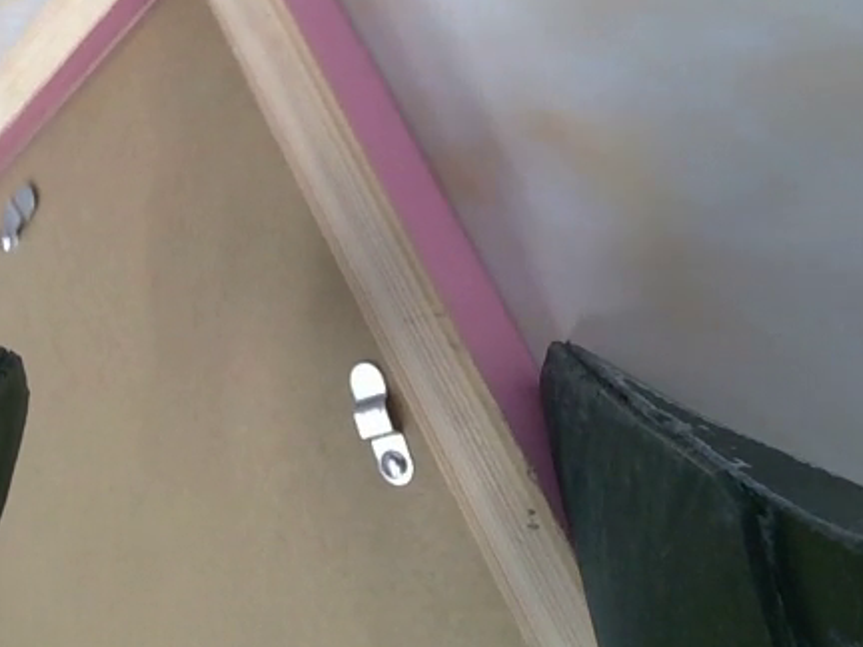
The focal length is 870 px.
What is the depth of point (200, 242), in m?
0.195
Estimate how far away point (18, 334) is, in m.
0.240
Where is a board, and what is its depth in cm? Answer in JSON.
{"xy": [224, 578], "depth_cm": 20.1}
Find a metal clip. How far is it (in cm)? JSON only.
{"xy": [370, 416], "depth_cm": 17.0}
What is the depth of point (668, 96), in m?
0.138
